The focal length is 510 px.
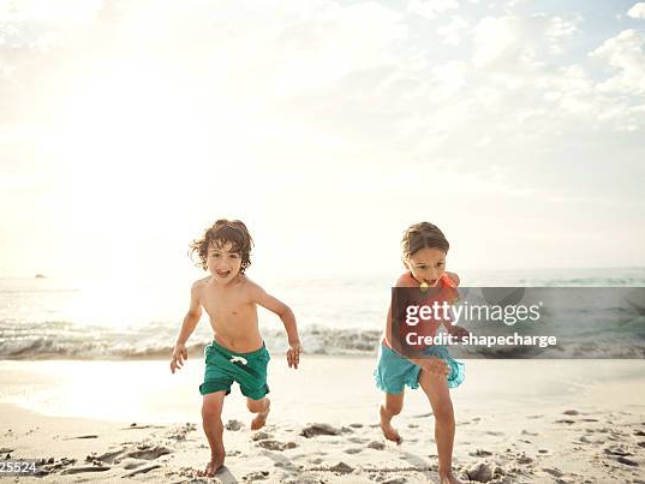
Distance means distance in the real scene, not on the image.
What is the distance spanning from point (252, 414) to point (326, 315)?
11805 mm

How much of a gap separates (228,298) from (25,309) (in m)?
15.8

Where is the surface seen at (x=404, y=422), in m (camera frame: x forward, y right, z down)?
(4.74, 0.76, 1.67)

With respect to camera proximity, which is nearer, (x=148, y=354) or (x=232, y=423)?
(x=232, y=423)

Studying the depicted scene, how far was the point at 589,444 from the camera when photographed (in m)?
3.97

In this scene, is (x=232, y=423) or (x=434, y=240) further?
(x=232, y=423)

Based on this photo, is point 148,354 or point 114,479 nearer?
point 114,479

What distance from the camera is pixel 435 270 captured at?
3396 mm

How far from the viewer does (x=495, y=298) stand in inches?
743

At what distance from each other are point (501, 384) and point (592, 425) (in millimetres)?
2017

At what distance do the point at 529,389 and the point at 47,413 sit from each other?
549cm

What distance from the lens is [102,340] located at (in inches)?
446

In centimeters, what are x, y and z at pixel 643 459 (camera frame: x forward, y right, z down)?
(361, 226, 154)

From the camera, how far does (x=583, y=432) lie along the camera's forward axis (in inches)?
169

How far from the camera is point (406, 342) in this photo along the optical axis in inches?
139

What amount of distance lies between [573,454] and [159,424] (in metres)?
3.59

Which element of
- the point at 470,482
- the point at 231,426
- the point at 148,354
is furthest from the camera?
the point at 148,354

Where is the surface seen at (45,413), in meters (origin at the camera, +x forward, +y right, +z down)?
(5.47, -2.95, 1.83)

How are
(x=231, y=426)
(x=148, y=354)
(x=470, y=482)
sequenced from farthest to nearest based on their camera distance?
(x=148, y=354) > (x=231, y=426) > (x=470, y=482)

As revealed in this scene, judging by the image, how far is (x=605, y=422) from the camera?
15.2 ft

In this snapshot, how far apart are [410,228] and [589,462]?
207cm

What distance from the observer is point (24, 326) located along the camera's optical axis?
13.2 meters

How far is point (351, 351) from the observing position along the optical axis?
10.9 metres
